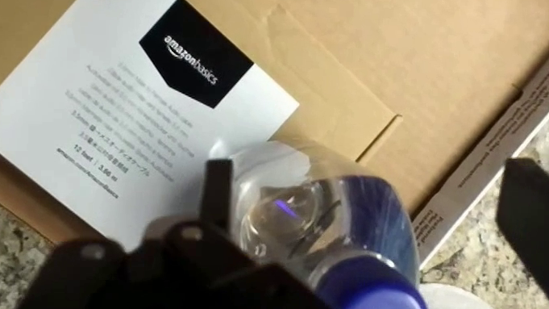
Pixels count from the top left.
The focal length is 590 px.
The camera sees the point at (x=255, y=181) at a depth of 26.0 cm.
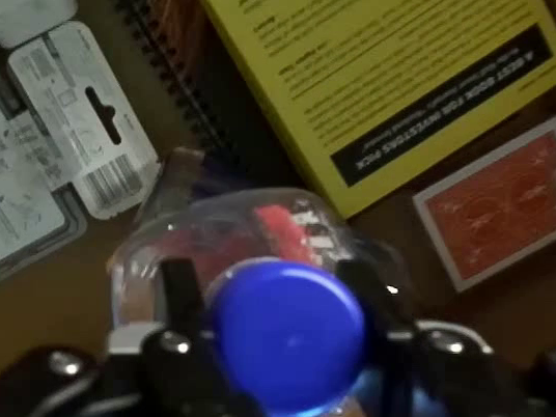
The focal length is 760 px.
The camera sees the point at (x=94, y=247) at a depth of 41.2 cm.
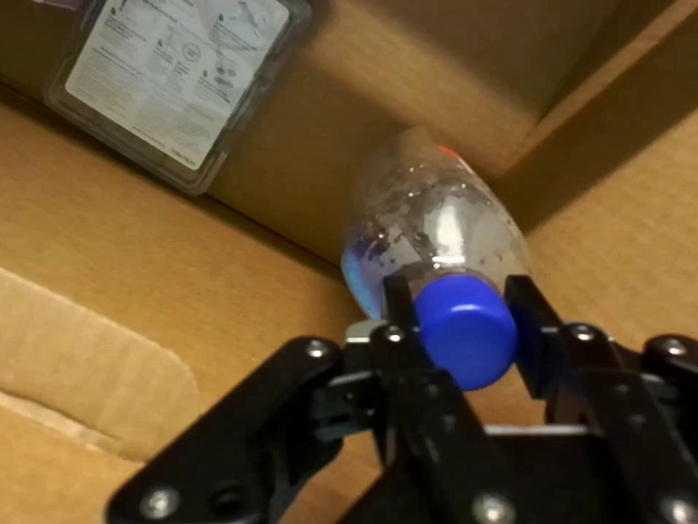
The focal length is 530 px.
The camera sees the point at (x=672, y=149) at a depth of 18.8 cm.
